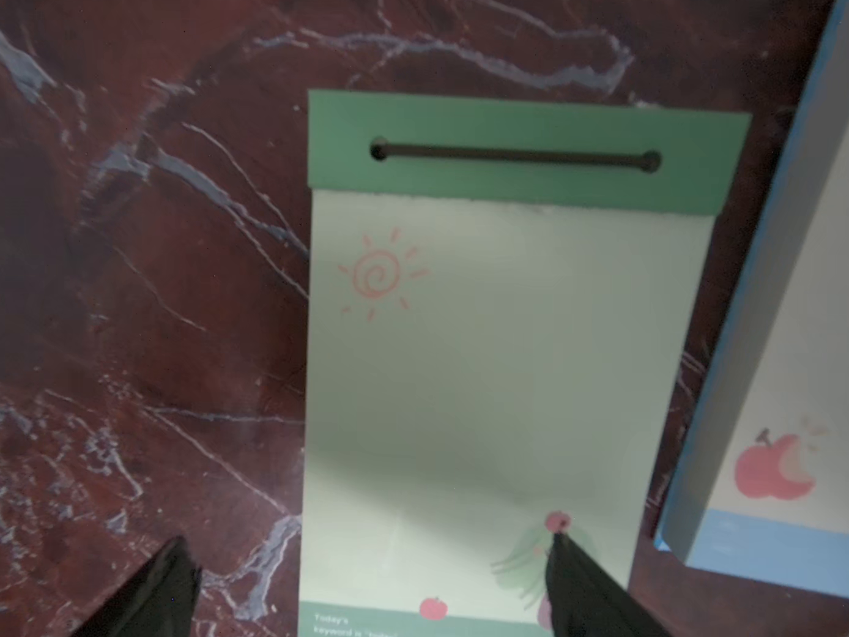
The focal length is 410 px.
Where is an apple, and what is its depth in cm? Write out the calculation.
Position in the image: (770, 475)
Edge pixels: (736, 462), (801, 466)
Span in pixels = sqrt((801 - 736)**2 + (466 - 462)**2) = 65 px
Real span ~ 1.6 cm
Depth = focal length * real span / span in pixels = 410 * 1.6 / 65 = 10.1 cm
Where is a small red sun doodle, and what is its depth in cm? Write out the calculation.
Position in the image: (378, 273)
Edge pixels: (365, 235), (406, 309)
Span in pixels = sqrt((406 - 365)**2 + (309 - 235)**2) = 85 px
Real span ~ 1.9 cm
Depth = focal length * real span / span in pixels = 410 * 1.9 / 85 = 9.2 cm
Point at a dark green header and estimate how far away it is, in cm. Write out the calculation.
Position in the image: (696, 141)
Edge pixels: (310, 139), (736, 165)
Span in pixels = sqrt((736 - 310)**2 + (165 - 139)**2) = 427 px
Real span ~ 9.2 cm
Depth = focal length * real span / span in pixels = 410 * 9.2 / 427 = 8.8 cm
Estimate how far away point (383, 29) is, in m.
0.102
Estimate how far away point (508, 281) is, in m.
0.098
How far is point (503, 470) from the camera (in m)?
0.110
